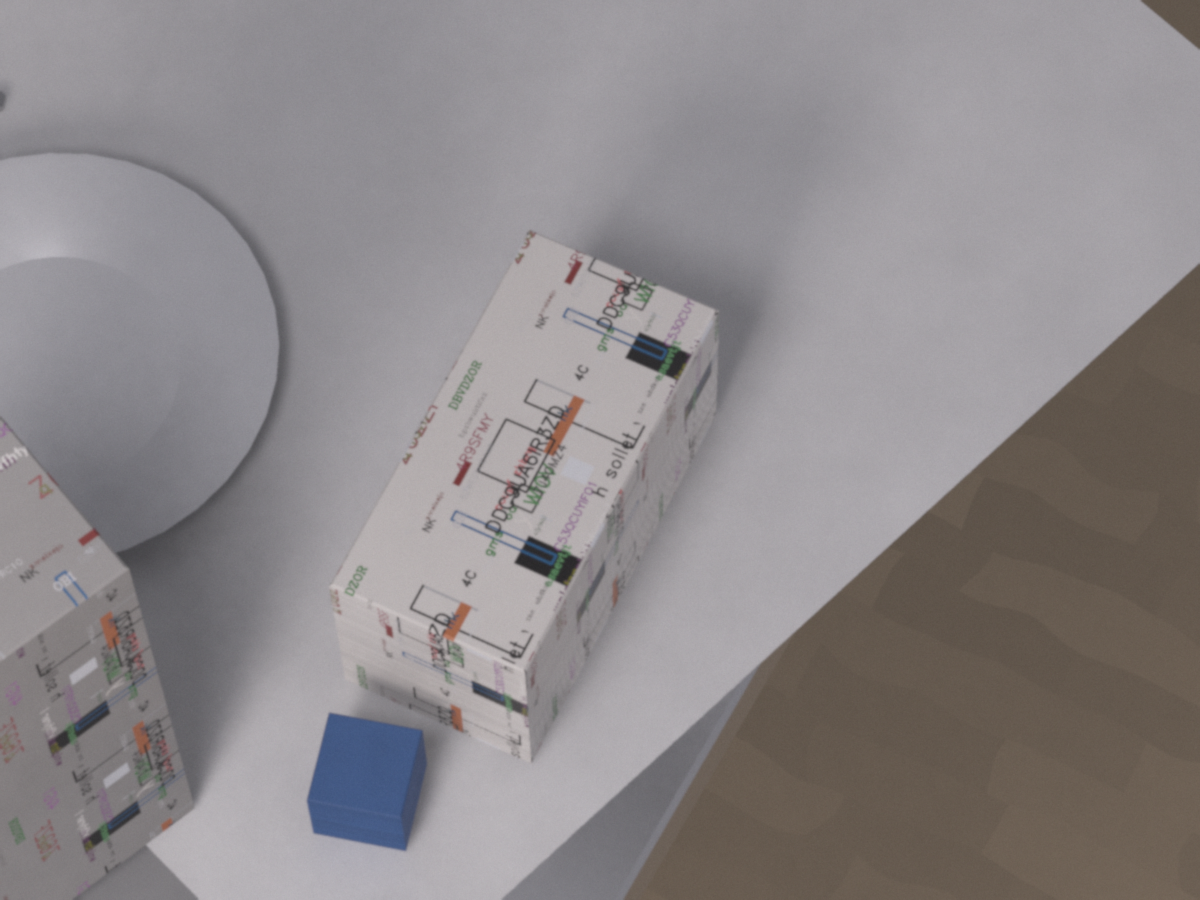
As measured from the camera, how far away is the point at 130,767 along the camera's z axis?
1.21 meters

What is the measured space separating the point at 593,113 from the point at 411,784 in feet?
0.81

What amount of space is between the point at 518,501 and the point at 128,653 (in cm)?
13.9

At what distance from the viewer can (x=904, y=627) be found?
2305mm

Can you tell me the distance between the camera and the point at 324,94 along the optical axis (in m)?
1.38

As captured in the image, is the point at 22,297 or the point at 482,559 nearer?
the point at 482,559

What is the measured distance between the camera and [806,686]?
229.1 cm

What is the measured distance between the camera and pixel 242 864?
1.26m

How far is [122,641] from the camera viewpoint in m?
1.14

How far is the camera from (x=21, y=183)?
134.7 cm

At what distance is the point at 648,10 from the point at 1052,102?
136 mm

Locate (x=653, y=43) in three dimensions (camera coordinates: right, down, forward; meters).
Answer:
(0.018, -0.133, 1.382)

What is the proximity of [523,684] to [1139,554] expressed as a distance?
1151 millimetres

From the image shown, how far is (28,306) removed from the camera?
133.8 cm

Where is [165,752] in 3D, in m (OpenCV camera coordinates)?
(-0.125, 0.087, 1.219)

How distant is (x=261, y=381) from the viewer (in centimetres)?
131.4

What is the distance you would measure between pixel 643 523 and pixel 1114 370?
44.27 inches

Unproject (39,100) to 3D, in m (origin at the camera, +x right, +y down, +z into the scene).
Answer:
(-0.182, -0.114, 1.375)

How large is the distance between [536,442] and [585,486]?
2.0 cm

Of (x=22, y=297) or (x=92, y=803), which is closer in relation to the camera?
(x=92, y=803)

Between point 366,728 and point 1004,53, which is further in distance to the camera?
point 1004,53
